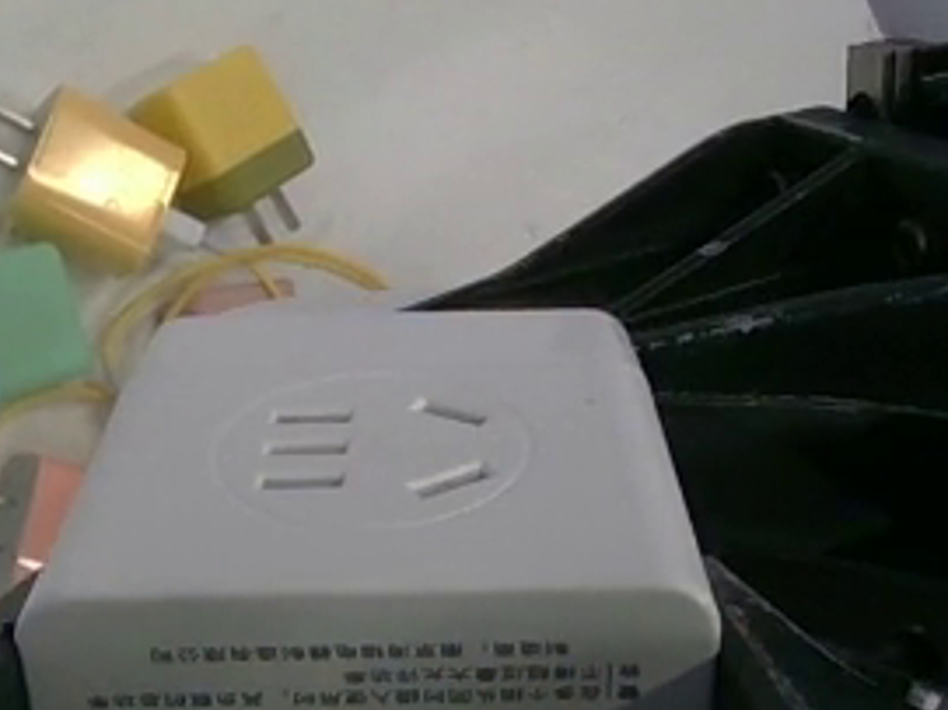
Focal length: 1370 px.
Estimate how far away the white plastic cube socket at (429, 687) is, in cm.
11.6
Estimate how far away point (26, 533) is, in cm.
36.9
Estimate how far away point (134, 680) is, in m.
0.11
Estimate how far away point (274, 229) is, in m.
0.47
